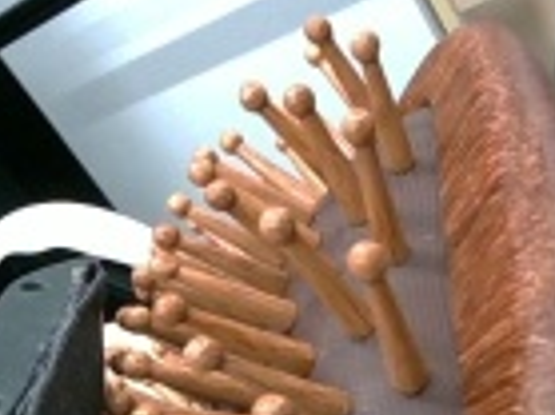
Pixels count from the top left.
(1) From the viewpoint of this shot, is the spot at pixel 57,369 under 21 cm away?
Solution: Yes.
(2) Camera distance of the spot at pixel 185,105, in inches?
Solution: 61.1
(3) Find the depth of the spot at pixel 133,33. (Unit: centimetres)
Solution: 149.6
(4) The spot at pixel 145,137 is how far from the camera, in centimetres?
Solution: 161.8
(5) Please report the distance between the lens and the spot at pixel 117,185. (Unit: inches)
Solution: 67.0
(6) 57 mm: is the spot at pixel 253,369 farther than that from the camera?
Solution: Yes.
